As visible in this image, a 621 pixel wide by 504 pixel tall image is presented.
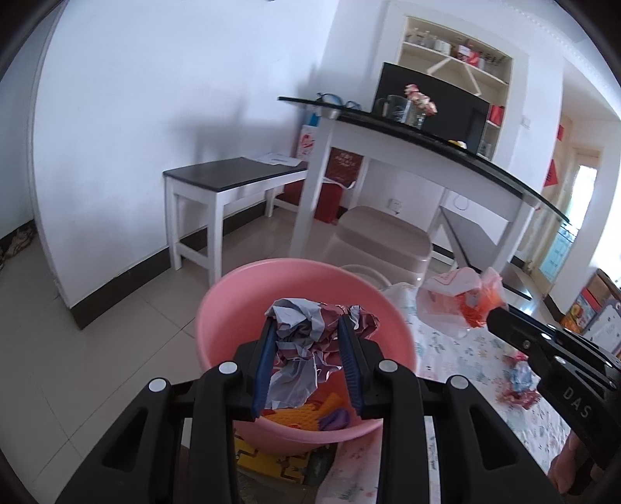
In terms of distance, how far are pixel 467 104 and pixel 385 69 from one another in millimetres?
546

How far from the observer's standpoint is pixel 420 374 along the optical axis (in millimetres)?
237

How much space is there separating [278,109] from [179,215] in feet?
2.957

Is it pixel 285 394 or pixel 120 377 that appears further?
pixel 120 377

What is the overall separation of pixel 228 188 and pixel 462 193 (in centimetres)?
70.2

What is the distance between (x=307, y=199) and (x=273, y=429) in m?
0.619

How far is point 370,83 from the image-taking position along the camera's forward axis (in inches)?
52.98

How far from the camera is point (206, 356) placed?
16.6cm

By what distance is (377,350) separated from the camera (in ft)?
0.297

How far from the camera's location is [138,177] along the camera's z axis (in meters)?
0.658

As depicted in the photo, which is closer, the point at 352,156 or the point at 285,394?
the point at 285,394

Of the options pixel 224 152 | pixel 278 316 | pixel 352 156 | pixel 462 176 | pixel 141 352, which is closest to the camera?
pixel 278 316

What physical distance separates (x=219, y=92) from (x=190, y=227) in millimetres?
656

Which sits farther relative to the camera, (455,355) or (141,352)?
(141,352)

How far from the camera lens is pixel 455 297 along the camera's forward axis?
0.144 m

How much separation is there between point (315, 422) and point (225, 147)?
1172mm

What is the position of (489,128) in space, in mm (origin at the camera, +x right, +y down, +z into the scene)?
(1367, -1021, 1206)

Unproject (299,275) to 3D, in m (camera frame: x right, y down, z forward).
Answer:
(-0.013, 0.016, 0.315)

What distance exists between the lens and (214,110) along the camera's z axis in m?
0.836

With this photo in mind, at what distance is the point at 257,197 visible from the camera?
1.553m

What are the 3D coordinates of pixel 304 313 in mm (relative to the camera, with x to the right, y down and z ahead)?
(-2, 25, 116)

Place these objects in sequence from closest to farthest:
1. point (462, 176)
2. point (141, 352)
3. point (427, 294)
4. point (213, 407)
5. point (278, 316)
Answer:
1. point (213, 407)
2. point (278, 316)
3. point (427, 294)
4. point (462, 176)
5. point (141, 352)

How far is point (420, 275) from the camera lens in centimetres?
56.9
